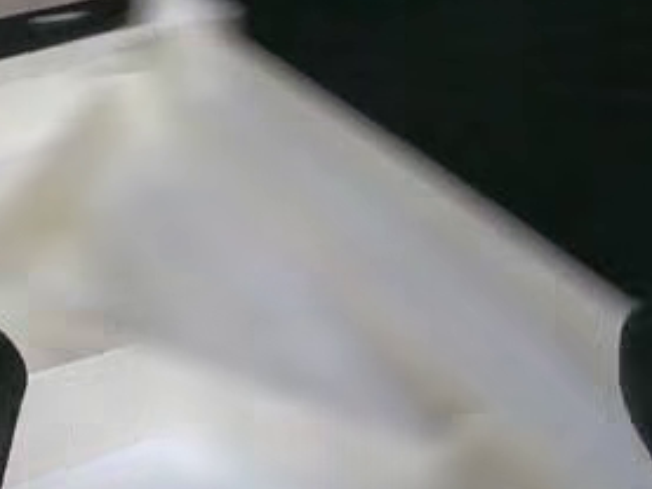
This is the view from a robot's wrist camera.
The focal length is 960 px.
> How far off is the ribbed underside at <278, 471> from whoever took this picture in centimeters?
approximately 25 centimetres
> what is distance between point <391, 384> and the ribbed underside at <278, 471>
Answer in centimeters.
approximately 4 centimetres
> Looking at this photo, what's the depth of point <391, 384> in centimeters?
approximately 26 centimetres
